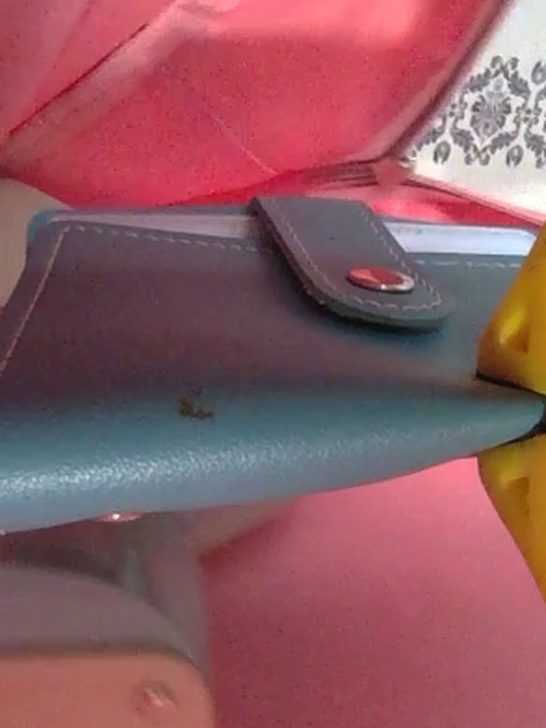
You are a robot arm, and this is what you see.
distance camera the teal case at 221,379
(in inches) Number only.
3.1

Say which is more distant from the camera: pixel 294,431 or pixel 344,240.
pixel 344,240

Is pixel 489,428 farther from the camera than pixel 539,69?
No.

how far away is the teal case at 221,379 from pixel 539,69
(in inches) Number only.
20.0

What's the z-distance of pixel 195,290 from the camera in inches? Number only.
3.9

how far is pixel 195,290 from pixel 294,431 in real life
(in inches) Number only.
1.2

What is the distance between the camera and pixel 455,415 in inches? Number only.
3.1

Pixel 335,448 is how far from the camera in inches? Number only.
3.0

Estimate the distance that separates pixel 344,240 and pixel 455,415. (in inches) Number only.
1.8

